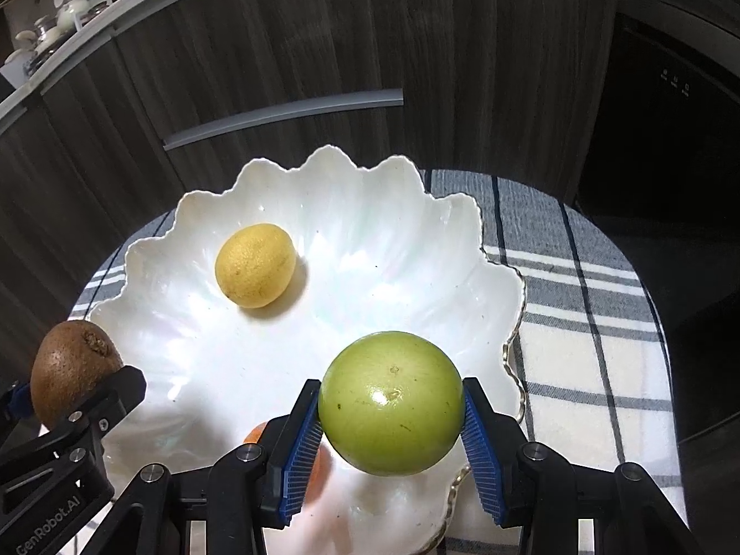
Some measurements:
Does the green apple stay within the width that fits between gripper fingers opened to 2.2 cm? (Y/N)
N
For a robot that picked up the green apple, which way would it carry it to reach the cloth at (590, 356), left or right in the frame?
right
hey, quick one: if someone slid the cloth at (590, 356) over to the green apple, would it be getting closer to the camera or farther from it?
closer
